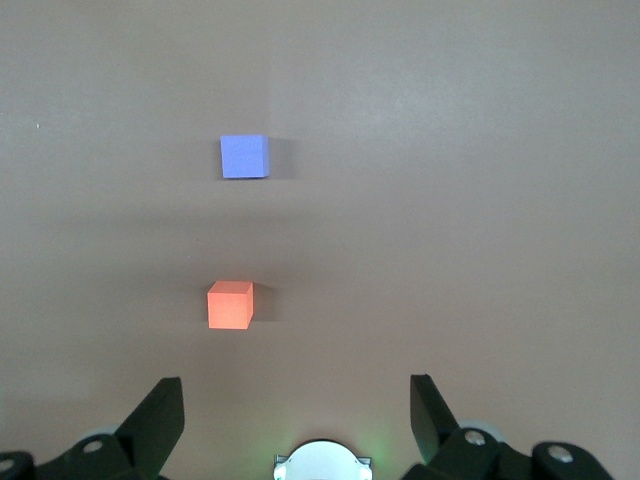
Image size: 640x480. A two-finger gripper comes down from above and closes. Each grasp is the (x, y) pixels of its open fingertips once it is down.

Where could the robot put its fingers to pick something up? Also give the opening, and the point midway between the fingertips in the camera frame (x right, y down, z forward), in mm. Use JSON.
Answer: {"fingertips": [[246, 183], [251, 129]], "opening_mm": 80, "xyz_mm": [-112, -128, 585]}

